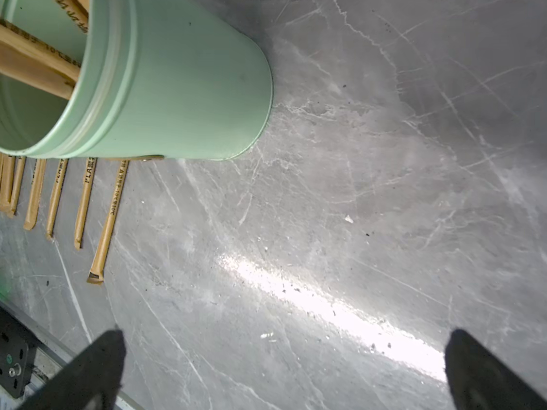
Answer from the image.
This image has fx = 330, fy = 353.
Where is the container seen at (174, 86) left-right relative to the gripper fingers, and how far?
left: 0.052 metres

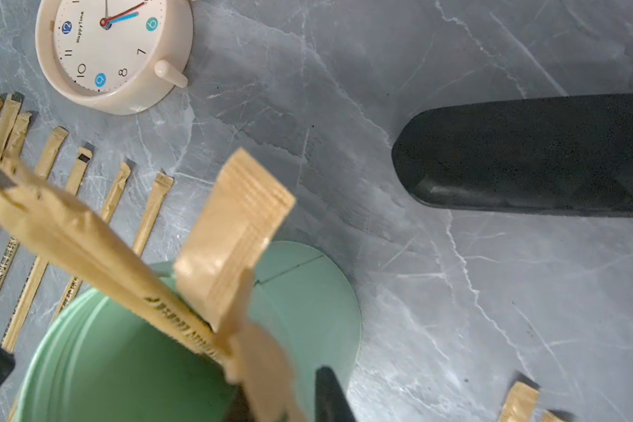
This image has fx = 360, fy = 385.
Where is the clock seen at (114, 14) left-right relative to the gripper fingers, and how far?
left: 0.131 metres

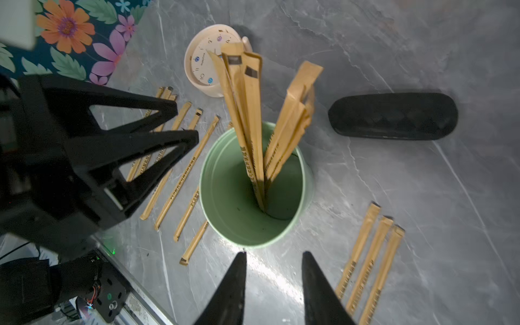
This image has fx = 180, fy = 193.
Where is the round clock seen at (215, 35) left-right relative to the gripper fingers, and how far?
left: 0.107 metres

